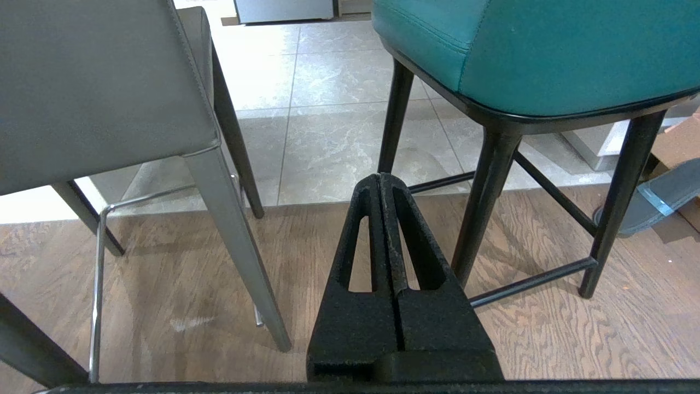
Query: Guess how far the teal stool at <536, 50> is from the lens.
Result: 326 millimetres
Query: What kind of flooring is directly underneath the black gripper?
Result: wood flooring
Query: Which one is farther, camera-wise: the grey stool at <110, 88> or pixel <652, 317>?
Result: pixel <652, 317>
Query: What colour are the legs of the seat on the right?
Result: black
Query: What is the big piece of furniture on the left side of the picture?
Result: a chair
